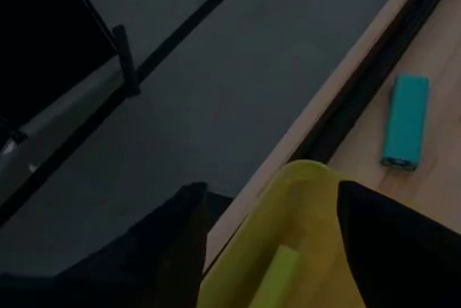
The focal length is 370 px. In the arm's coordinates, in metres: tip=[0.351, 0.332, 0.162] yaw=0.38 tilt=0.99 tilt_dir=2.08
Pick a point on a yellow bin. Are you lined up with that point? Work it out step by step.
Yellow bin: at (289, 266)
Where the gripper would land, going straight down: (302, 300)
Error right in the picture ≈ -0.005 m
Error up in the picture ≈ 0.016 m
Picture right, in the arm's axes = (cos(yaw), sin(yaw)) = (cos(0.38), sin(0.38)) = (0.929, 0.371)
Picture up, in the arm's axes = (-sin(yaw), cos(yaw)) = (-0.371, 0.929)
Move = error right × picture right + error up × picture up = -0.005 × (0.929, 0.371) + 0.016 × (-0.371, 0.929) = (-0.011, 0.013) m
New position = tip + move = (0.351, 0.332) + (-0.011, 0.013) = (0.340, 0.345) m
Distance to move = √((-0.011)² + 0.013²) = 0.017 m
Lined up (within 0.02 m)? 0.017 < 0.02, so yes
